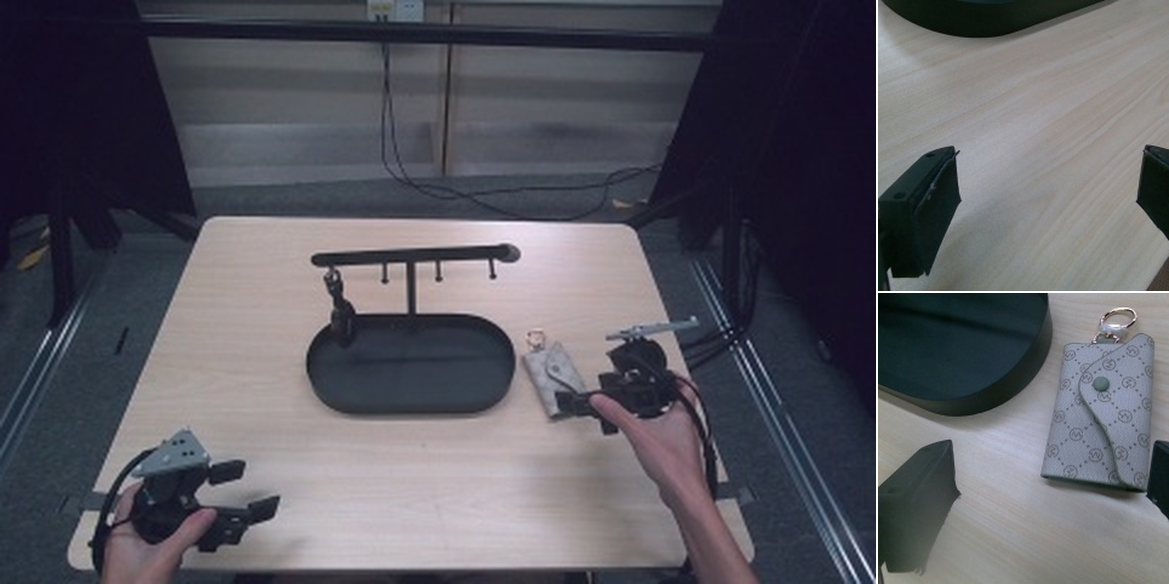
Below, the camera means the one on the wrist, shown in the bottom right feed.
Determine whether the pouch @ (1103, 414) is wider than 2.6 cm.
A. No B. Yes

B

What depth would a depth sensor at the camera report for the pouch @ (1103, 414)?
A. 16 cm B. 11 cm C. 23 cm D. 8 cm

A

